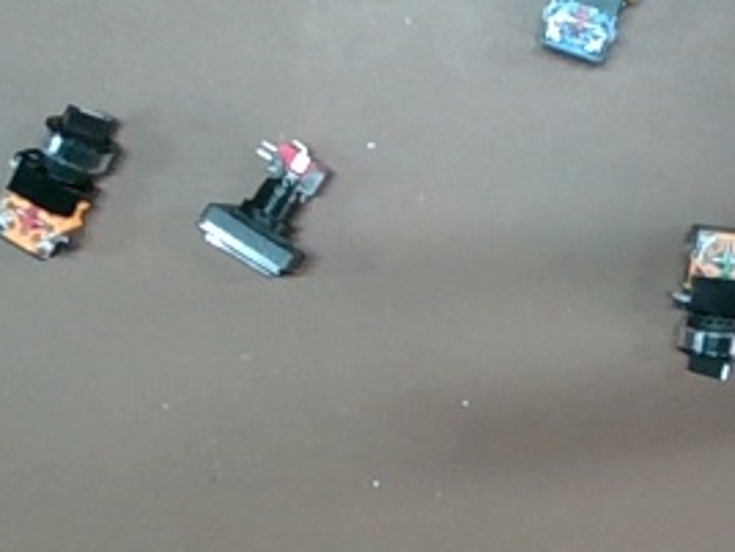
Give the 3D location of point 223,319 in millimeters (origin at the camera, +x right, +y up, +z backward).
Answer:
(-74, -23, -588)

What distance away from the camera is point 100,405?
0.610m

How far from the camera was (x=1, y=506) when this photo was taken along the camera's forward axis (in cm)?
63.1

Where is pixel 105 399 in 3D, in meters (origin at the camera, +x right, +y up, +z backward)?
(-0.139, -0.067, -0.608)

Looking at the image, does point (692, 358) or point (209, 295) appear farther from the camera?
point (209, 295)

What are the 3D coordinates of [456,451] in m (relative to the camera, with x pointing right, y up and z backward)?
(0.049, -0.095, -0.577)

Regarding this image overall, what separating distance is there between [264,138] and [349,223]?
0.062 m

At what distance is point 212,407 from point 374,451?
3.58 inches

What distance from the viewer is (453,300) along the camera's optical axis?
56.3cm

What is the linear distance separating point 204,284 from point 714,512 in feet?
0.988

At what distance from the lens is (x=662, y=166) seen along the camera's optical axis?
53.1 cm

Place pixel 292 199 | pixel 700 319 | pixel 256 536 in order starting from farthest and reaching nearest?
pixel 256 536 > pixel 292 199 > pixel 700 319

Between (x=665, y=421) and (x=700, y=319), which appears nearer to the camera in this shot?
(x=700, y=319)

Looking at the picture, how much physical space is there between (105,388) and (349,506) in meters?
0.147

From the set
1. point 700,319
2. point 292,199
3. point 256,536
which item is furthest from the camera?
point 256,536

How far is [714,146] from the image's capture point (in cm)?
52.5

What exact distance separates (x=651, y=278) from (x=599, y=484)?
4.60 inches

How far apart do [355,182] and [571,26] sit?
13.9 cm

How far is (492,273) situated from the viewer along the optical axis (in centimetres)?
55.7

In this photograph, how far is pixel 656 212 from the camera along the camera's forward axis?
0.535 metres

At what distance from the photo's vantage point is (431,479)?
58.3cm

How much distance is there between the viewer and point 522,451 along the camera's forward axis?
0.571 metres
